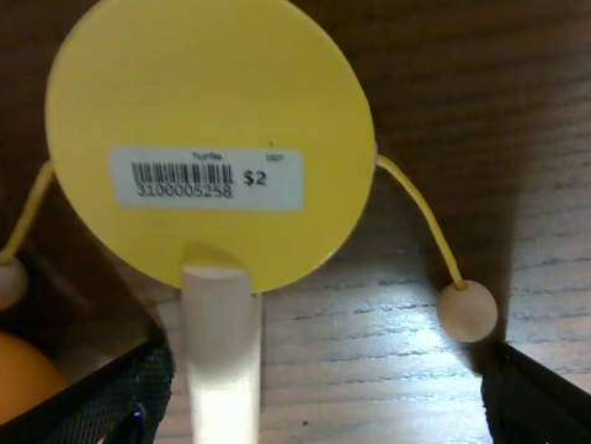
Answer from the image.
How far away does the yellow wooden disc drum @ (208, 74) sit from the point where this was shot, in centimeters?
Close to 5.4 cm.
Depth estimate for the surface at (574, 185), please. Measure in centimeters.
Close to 6.9 cm.
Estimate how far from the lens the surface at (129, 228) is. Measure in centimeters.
It's 6.6 cm away.
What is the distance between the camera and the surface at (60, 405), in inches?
Estimated at 2.6 in.
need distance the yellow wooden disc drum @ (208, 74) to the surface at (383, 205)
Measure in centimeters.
Approximately 3.8 cm.
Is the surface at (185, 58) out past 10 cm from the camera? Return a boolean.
false
